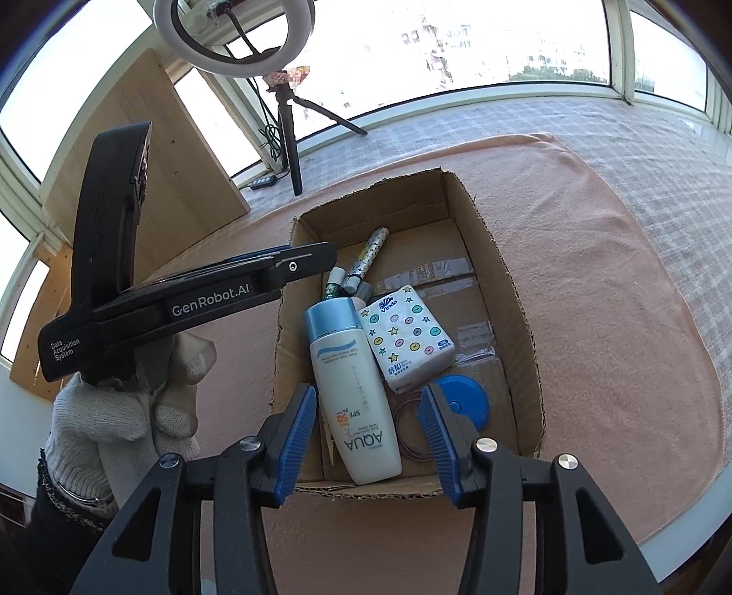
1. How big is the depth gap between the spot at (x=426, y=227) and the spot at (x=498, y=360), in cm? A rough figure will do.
9
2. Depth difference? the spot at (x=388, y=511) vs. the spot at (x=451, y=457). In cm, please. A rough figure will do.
11
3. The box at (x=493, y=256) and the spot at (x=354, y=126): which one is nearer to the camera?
box at (x=493, y=256)
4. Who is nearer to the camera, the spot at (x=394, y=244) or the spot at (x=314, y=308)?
spot at (x=314, y=308)
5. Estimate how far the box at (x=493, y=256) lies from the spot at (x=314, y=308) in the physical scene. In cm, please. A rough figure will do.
14
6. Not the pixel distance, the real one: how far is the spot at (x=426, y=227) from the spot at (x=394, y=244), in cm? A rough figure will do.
4
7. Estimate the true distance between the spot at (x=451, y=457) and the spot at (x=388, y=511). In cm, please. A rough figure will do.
15
